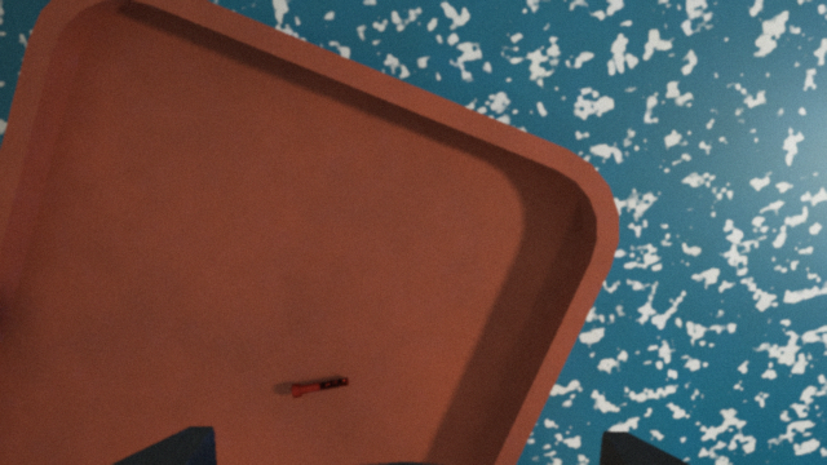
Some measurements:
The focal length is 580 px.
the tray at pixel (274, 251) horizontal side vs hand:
left
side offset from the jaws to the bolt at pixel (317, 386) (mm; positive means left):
+31
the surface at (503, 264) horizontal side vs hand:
right
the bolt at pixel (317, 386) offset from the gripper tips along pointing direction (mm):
83
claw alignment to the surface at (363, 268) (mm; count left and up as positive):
(+15, +10)
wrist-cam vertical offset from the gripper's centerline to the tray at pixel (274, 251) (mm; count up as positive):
+16
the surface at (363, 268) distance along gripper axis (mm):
88
